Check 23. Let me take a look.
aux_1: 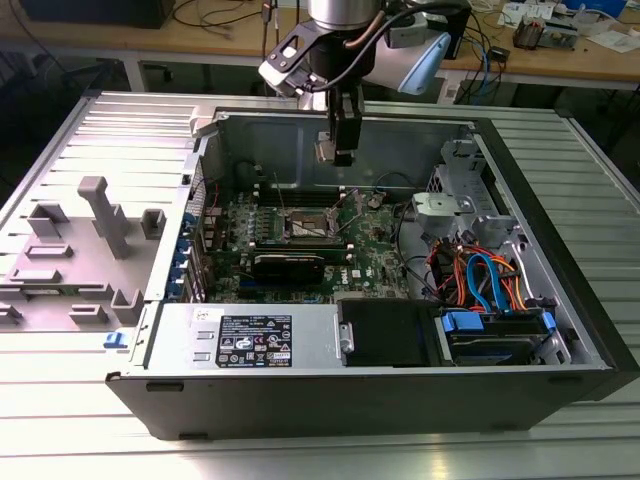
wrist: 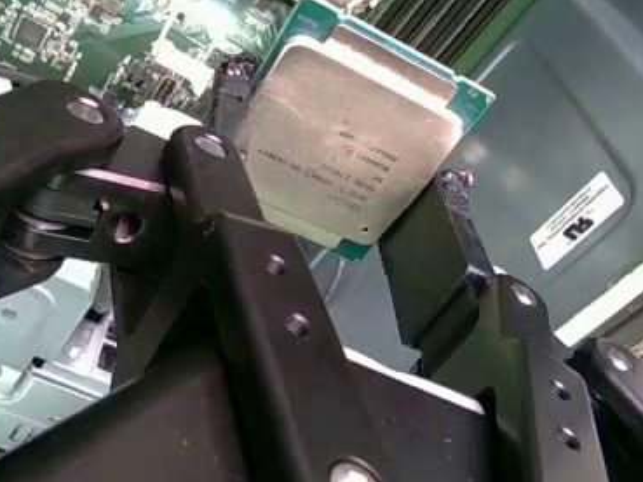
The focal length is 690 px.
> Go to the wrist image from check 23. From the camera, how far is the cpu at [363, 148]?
About 14.6 cm
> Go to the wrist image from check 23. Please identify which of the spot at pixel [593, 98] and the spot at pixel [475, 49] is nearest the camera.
The spot at pixel [593, 98]
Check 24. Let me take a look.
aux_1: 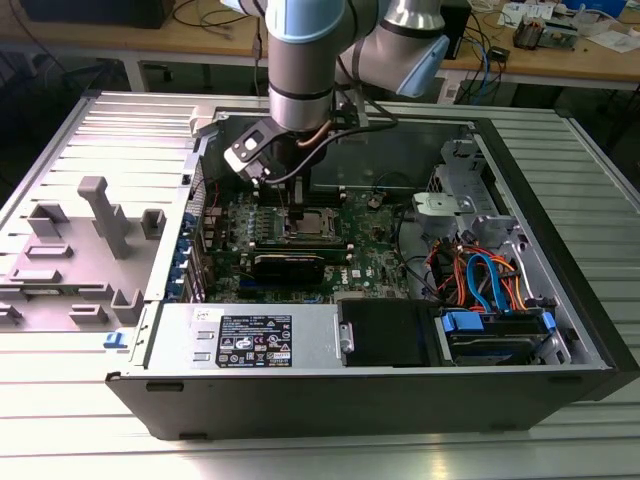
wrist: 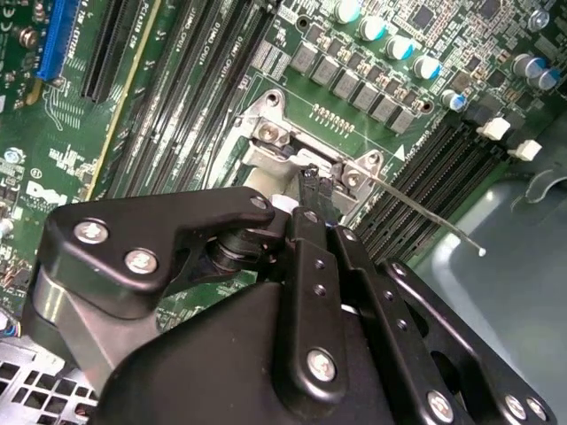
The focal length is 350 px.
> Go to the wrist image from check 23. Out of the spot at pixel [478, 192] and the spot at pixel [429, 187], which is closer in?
The spot at pixel [429, 187]
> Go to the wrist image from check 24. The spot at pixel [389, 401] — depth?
About 7.2 cm
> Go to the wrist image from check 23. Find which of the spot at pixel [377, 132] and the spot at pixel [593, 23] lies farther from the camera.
The spot at pixel [593, 23]
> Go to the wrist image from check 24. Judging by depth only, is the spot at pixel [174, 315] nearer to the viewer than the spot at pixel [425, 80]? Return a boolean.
False
